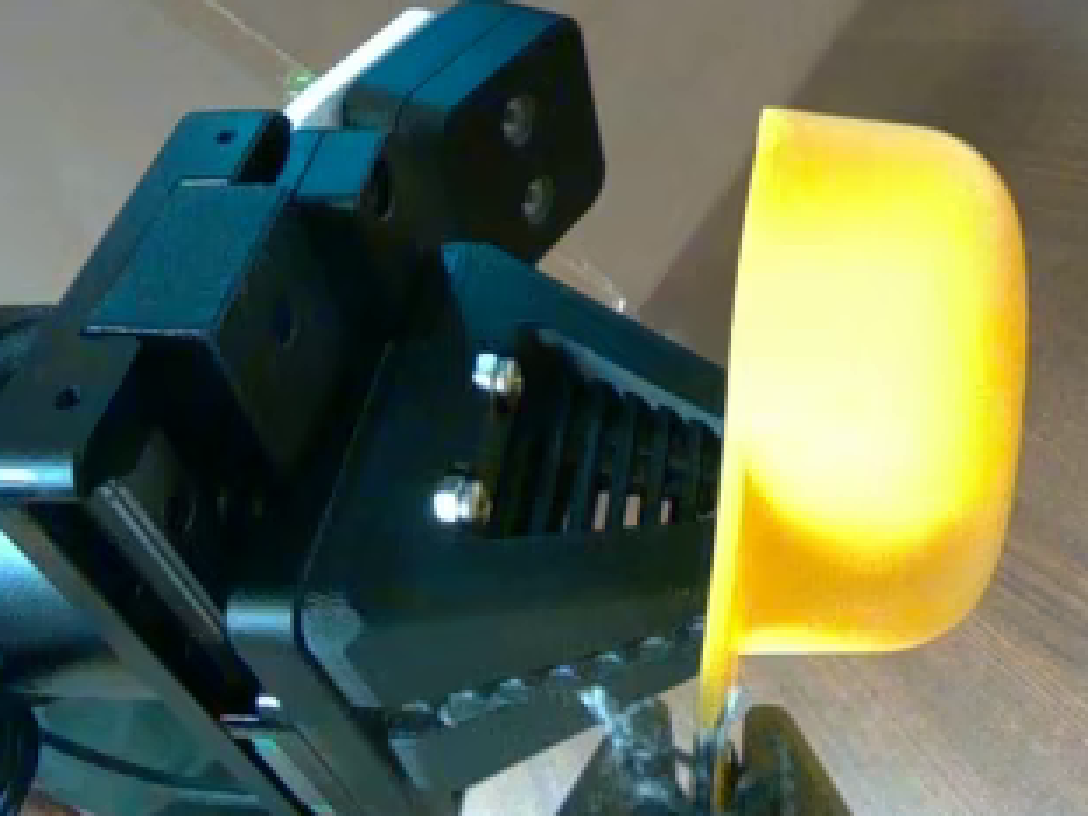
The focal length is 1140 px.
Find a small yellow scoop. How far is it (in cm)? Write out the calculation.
Position in the image: (883, 260)
Edge pixels: (851, 648), (898, 128)
Size in pixels = √((898 − 851)² + (648 − 128)²) = 522 px
Actual size ≈ 5.3 cm
Distance from the camera = focal length × actual size / size in pixels = 1140 × 5.3 / 522 = 11.6 cm
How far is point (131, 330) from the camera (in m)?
0.12
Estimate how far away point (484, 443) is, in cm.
14.9
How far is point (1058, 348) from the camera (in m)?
0.51
